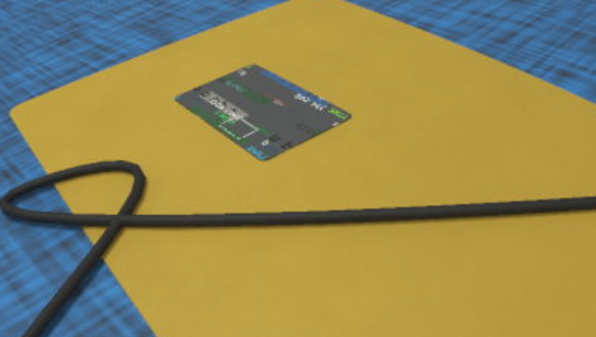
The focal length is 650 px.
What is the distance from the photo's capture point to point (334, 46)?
14.99 inches

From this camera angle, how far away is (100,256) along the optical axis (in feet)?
0.79

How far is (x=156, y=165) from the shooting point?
0.29 m

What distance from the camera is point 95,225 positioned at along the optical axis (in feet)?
0.85

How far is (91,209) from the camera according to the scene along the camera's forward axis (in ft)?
0.89

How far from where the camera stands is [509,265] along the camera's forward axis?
22.2 cm

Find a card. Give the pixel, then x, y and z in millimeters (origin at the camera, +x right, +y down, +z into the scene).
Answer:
(261, 111), at (-18, -29, 324)
